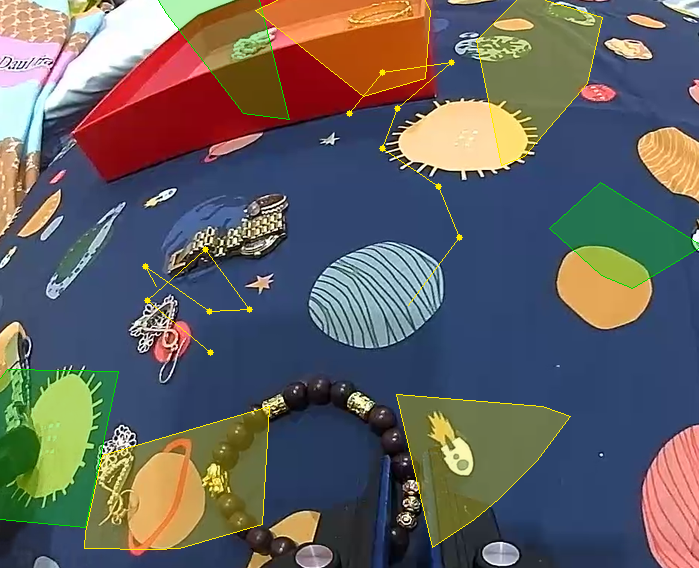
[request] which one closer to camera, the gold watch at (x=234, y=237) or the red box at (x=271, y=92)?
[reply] The gold watch.
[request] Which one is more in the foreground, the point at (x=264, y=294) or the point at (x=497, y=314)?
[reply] The point at (x=497, y=314).
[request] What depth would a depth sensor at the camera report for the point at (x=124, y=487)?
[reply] 5.7 in.
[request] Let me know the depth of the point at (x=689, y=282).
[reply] 5.1 in.
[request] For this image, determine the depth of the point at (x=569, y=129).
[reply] 7.8 in.
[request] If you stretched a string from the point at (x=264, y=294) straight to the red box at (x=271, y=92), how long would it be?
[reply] 5.1 in.
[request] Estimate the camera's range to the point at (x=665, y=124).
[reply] 7.4 in.
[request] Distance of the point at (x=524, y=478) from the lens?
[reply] 4.3 in.
